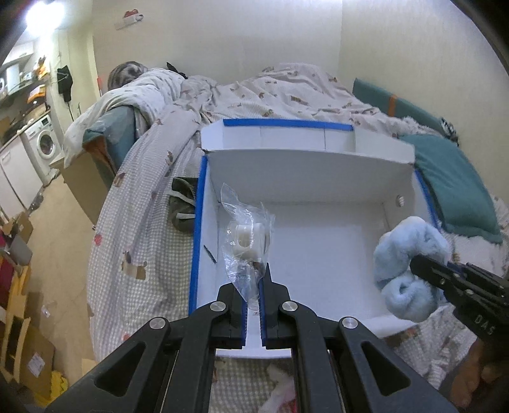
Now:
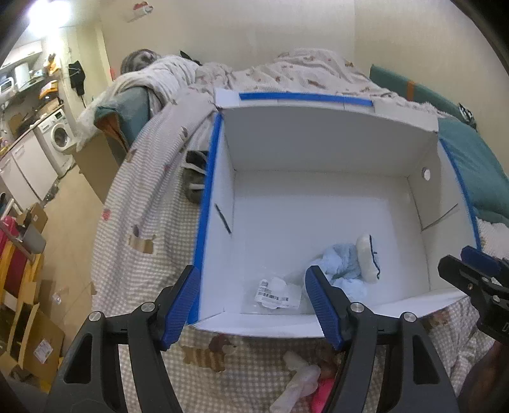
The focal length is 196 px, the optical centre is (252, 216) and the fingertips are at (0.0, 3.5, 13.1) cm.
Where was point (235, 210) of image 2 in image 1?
[219, 240]
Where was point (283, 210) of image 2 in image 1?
[264, 241]
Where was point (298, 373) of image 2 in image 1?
[280, 383]
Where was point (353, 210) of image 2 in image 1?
[328, 240]
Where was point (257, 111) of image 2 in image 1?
[241, 153]
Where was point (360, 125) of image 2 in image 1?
[339, 161]
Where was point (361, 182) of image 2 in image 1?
[336, 212]
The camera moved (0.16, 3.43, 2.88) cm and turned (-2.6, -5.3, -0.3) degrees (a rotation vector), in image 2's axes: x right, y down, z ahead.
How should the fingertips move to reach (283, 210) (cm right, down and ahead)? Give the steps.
Same point in image 1: (264, 241)
Lens distortion: small
Corrected for the turn = (264, 241) rotated by (2.6, 5.3, 0.3) degrees = (282, 232)
Disparity in y = 232 - 210 = 22 px
Pixels from centre = 232 - 216 = 16 px
Depth = (focal length × move down - pixels from centre × move ahead) / disparity = (196 × 3.43 - 16 × 2.88) / 22 = (672.28 - 46.08) / 22 = 626.2 / 22 = 28.5 cm
Right of the camera = (x - centre x) × depth / focal length = (283 - 252) × 28.5 / 196 = 4.5 cm
Down from the camera = (y - centre y) × depth / focal length = (210 - 216) × 28.5 / 196 = -0.9 cm
Offset = (right, down, depth) - fingertips = (4.5, -0.9, 28.5) - (0.0, 3.5, 13.1) = (4.5, -4.4, 15.4) cm
Would the fingertips close on that exact spot? no
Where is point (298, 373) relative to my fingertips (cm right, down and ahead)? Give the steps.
Same point in image 1: (280, 383)
Lens distortion: too large to triangulate
Depth ≈ 15.4 cm
Right of the camera ≈ 4.9 cm
Down from the camera ≈ 16.8 cm
Offset = (right, down, depth) - fingertips = (4.9, 16.8, 15.4) - (0.0, 3.5, 13.1) = (4.9, 13.3, 2.3) cm
Would the fingertips close on that exact spot? no
